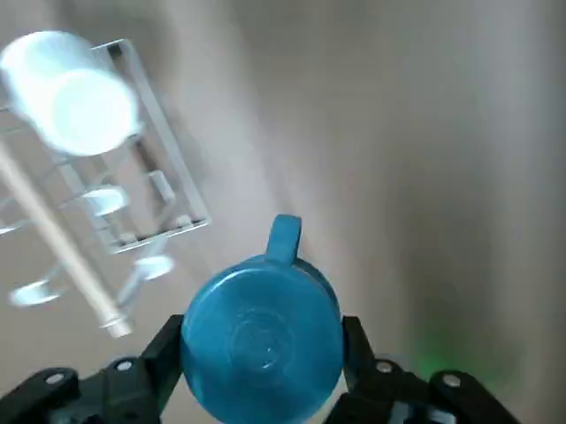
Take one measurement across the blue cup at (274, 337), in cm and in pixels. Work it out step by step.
Real size ≈ 6.0 cm
Edge pixels: (216, 275), (329, 395)
Size in pixels = sqrt((329 - 216)^2 + (395 - 275)^2) = 165 px
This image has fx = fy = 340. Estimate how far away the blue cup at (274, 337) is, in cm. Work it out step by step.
Depth = focal length * real size / size in pixels = 340 * 6.0 / 165 = 12.4 cm
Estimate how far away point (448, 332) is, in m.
0.571
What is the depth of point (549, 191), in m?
0.468
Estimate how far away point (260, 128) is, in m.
0.408
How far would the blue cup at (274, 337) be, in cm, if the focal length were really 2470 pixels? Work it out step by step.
Depth = focal length * real size / size in pixels = 2470 * 6.0 / 165 = 89.8 cm
